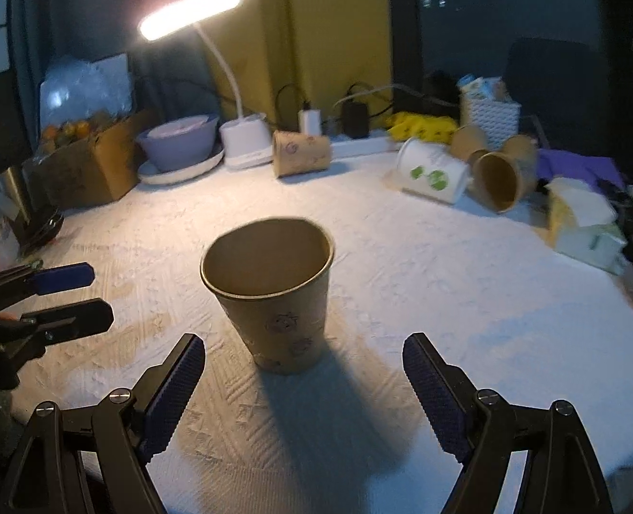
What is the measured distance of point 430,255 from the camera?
10.59 inches

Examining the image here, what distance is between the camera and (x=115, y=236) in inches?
13.32

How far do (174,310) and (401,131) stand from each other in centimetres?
45.3

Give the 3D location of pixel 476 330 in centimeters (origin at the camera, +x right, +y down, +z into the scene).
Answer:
(12.1, 5.5, 19.4)

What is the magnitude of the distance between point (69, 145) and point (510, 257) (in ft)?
2.170

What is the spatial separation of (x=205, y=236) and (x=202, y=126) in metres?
0.238

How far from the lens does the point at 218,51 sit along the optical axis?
0.412 metres

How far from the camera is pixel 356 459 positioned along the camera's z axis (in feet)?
0.442

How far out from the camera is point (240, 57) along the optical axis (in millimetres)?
425

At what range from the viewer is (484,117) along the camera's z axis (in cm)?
40.2

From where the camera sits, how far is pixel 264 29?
397mm

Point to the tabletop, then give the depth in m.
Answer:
(475, 306), 0.212 m

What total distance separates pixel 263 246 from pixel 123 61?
621 millimetres

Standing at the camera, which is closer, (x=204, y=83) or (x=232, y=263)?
(x=232, y=263)

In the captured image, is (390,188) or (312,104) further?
(312,104)

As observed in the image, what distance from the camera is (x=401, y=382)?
172 millimetres

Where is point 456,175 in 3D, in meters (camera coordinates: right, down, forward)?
(0.165, -0.095, 0.308)

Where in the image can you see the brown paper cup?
(271, 292)

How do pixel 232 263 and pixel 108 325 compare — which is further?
pixel 232 263
